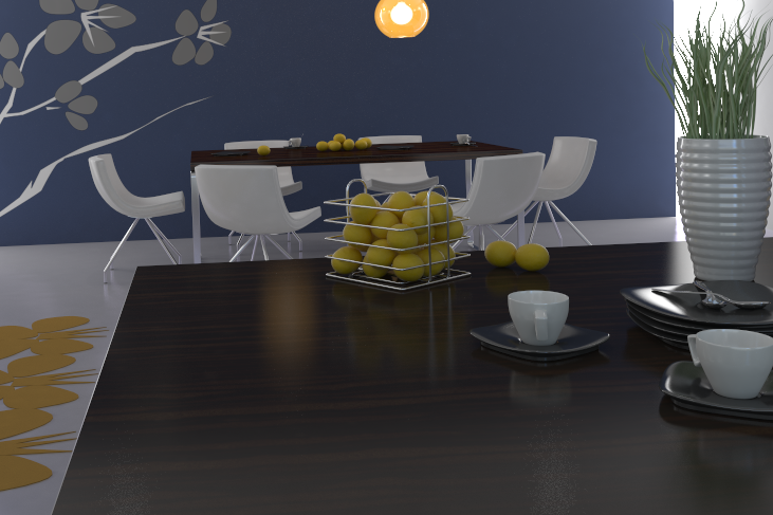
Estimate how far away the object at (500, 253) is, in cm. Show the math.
Endpoints: (484, 253), (516, 253)
True span ≈ 6.1 cm
Span in pixels = 516 − 484 = 32 px
Focal length ≈ 940 px
Distance from the camera = focal length × true span ÷ span in pixels = 940 × 6.1 ÷ 32 = 179.2 cm
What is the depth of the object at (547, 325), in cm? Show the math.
Endpoints: (471, 334), (608, 334)
True span ≈ 18.3 cm
Span in pixels = 608 − 471 = 137 px
Distance from the camera = focal length × true span ÷ span in pixels = 940 × 18.3 ÷ 137 = 125.6 cm
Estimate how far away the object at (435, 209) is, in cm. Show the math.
Endpoints: (422, 192), (445, 222)
True span ≈ 6.9 cm
Span in pixels = √((445 − 422)² + (222 − 192)²) = 38 px
Distance from the camera = focal length × true span ÷ span in pixels = 940 × 6.9 ÷ 38 = 170.7 cm
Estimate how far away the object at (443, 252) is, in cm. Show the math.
Endpoints: (424, 263), (451, 246)
True span ≈ 5.9 cm
Span in pixels = √((451 − 424)² + (263 − 246)²) = 32 px
Distance from the camera = focal length × true span ÷ span in pixels = 940 × 5.9 ÷ 32 = 173.3 cm
